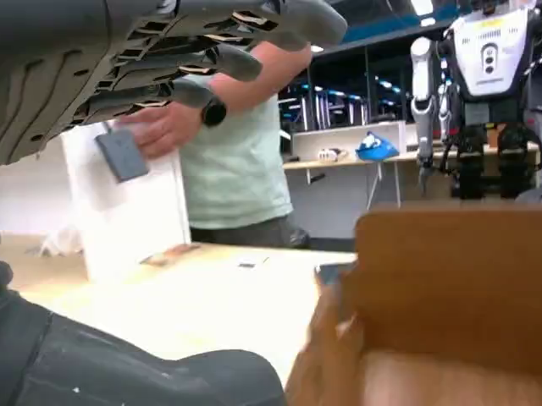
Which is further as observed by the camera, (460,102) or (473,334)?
(460,102)

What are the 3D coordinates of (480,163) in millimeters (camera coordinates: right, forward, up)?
(1035, 1875, 195)

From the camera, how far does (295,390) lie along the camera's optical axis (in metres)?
0.098

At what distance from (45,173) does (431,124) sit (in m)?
1.763

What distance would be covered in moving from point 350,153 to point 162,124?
93.46 inches

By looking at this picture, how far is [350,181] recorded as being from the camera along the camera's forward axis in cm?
299.9

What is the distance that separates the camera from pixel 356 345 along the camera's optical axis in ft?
0.483

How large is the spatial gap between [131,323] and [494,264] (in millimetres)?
335

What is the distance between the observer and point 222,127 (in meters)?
0.699

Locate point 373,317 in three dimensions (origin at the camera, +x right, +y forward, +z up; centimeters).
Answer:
(4.1, 15.1, -4.6)

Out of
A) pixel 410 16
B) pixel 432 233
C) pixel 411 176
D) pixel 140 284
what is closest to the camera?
pixel 432 233

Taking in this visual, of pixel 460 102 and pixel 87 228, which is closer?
pixel 87 228

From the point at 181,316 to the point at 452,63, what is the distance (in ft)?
6.194

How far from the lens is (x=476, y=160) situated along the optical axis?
1.867 metres

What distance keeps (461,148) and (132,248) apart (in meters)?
1.780

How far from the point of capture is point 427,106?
6.193 ft

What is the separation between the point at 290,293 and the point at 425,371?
0.277 meters

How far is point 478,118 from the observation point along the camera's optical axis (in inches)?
69.68

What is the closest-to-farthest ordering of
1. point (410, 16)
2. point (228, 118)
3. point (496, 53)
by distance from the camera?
point (228, 118) < point (496, 53) < point (410, 16)

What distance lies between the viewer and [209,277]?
1.562 ft

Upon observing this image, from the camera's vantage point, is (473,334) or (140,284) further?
(140,284)

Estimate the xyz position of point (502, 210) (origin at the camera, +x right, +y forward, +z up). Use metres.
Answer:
(0.075, 0.124, -0.002)

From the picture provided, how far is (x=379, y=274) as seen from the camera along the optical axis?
5.71 inches
